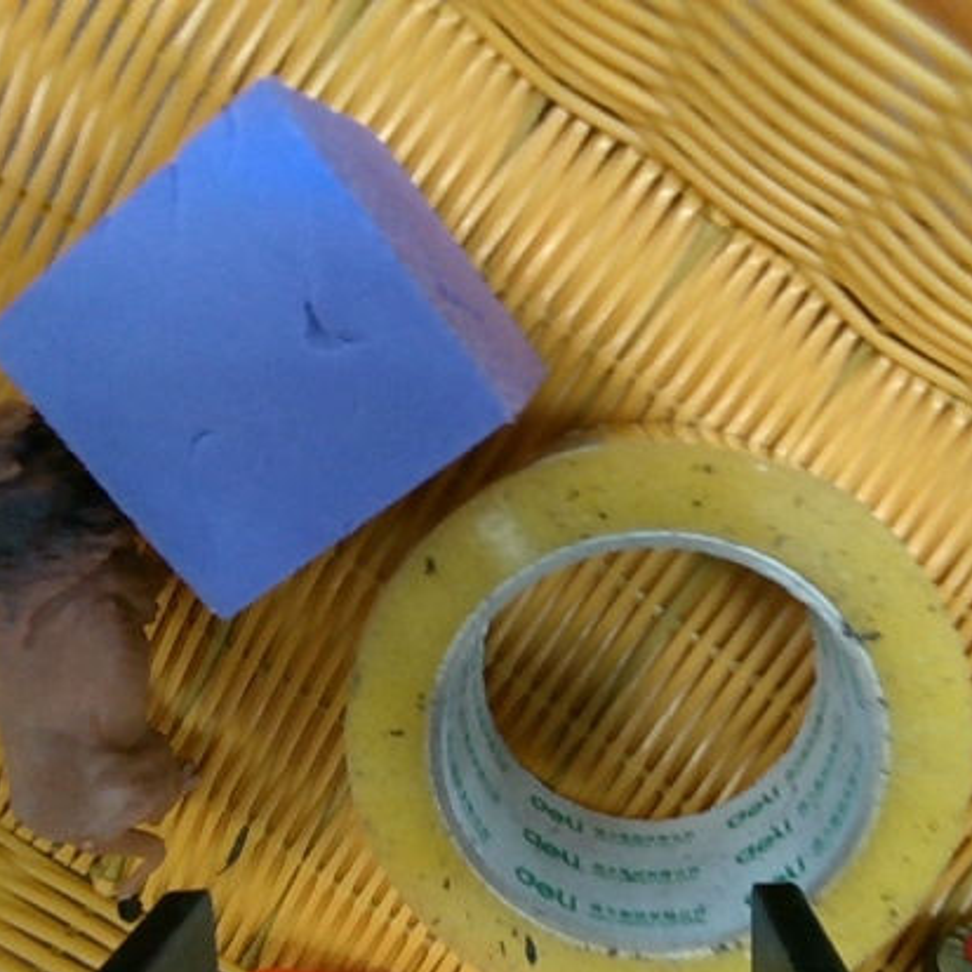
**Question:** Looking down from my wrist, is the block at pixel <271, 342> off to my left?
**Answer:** yes

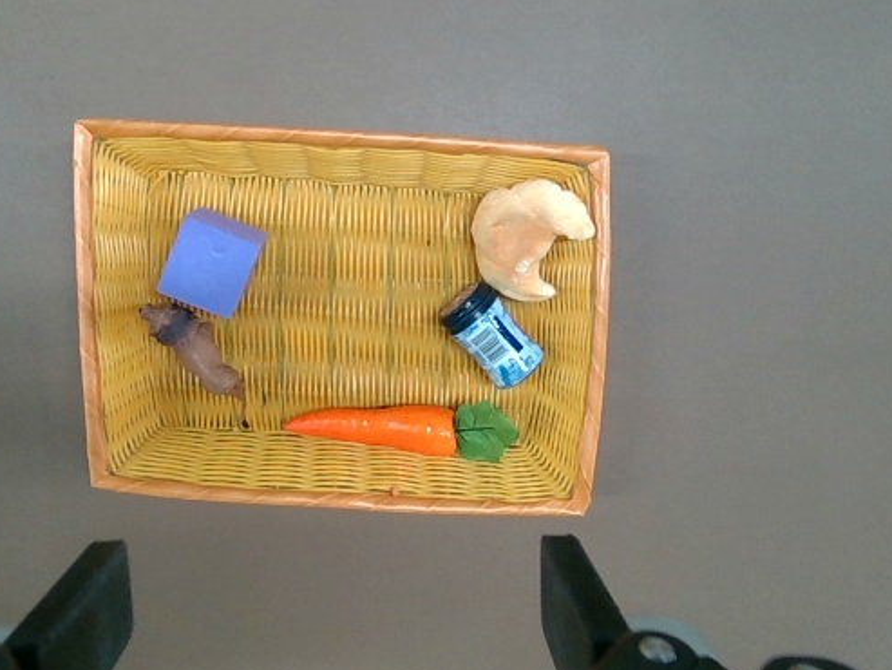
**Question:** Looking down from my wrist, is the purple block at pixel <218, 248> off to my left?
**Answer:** yes

